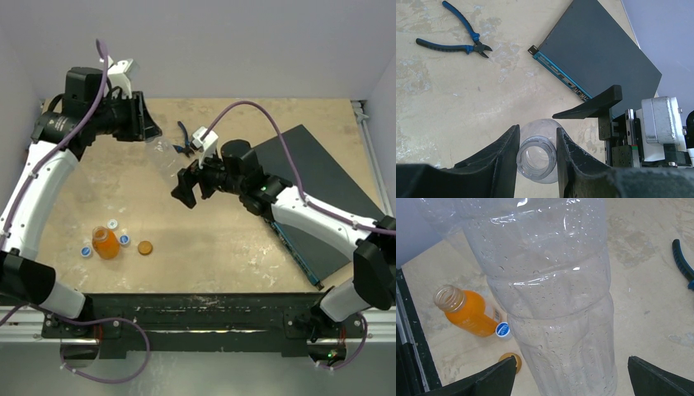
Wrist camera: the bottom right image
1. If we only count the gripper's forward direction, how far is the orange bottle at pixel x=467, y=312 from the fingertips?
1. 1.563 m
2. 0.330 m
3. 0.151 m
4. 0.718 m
3.
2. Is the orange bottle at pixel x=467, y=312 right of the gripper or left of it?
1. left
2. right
1.
